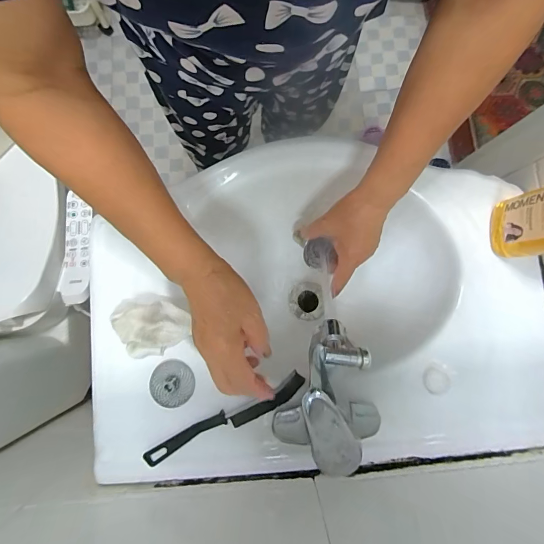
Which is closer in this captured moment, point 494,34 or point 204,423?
point 494,34

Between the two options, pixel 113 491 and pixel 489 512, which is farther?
pixel 489 512

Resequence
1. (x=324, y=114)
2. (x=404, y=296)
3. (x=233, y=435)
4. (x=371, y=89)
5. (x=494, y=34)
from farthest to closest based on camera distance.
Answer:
(x=371, y=89)
(x=324, y=114)
(x=404, y=296)
(x=233, y=435)
(x=494, y=34)

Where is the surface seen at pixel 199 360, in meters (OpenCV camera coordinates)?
(-0.092, 0.107, 0.458)

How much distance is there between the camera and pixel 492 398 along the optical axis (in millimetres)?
453

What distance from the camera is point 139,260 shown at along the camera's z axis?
45.3cm

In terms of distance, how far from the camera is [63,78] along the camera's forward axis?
24.5cm

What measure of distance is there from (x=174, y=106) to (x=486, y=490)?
2.519ft

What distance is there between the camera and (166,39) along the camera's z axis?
359 mm

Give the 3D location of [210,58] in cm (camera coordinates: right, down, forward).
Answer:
(-7.2, -24.9, 37.5)

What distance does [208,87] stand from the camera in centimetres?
46.2

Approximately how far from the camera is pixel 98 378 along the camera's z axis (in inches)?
17.76

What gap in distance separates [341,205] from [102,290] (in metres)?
0.316

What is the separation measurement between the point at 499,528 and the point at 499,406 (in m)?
0.206

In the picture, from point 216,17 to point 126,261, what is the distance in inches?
12.43

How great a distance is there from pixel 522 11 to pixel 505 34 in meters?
0.015

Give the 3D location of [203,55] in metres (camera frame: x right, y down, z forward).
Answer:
(-0.079, -0.249, 0.368)

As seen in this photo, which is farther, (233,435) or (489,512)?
(489,512)

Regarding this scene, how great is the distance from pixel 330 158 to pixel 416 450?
1.239 ft

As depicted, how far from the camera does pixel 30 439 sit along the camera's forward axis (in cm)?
67.8

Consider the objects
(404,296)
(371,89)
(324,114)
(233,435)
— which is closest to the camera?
(233,435)

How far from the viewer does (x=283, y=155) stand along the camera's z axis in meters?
0.460

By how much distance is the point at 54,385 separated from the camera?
0.890 metres
